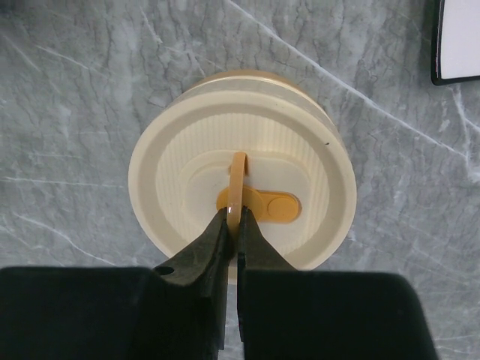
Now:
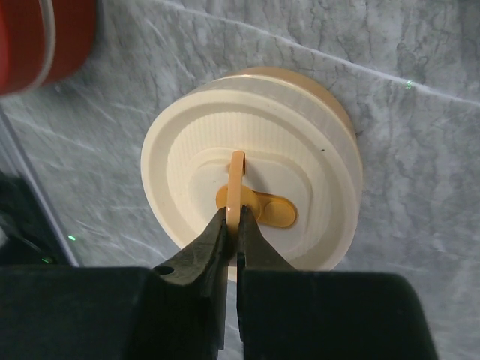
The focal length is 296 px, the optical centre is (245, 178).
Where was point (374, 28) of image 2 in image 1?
[344, 41]
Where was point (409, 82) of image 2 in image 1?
[360, 94]
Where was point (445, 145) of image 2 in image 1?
[374, 151]
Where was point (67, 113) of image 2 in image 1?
out of view
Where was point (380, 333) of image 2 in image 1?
on the gripper
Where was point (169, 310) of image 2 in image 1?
on the gripper
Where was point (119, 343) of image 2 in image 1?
on the gripper
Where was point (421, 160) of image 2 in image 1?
[354, 161]
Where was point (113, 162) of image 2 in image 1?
[25, 120]
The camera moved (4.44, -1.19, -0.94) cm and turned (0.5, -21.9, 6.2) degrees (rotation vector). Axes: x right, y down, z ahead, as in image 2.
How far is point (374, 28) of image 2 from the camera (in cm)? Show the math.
Same point in image 1: (344, 41)
Lens distortion: small
Without the rotation = (344, 41) rotated by (-0.5, 21.9, -6.2) degrees = (474, -6)
Parallax in x = 474 - 374 = 100 px
Pixels from centre = 474 - 245 = 229 px
Depth = (focal length * move right - pixels from centre * move ahead) / parallax = (296 * 4.44 - 229 * (-0.94)) / 100 = (1314.24 - (-215.26)) / 100 = 1529.5 / 100 = 15.3 cm
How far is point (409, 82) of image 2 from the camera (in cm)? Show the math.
Same point in image 1: (360, 94)
Lens distortion: small
Without the rotation = (360, 94) rotated by (-0.5, 21.9, -6.2) degrees = (507, 53)
Parallax in x = 507 - 409 = 98 px
Pixels from centre = 507 - 245 = 262 px
Depth = (focal length * move right - pixels from centre * move ahead) / parallax = (296 * 4.44 - 262 * (-0.94)) / 98 = (1314.24 - (-246.28)) / 98 = 1560.52 / 98 = 15.9 cm
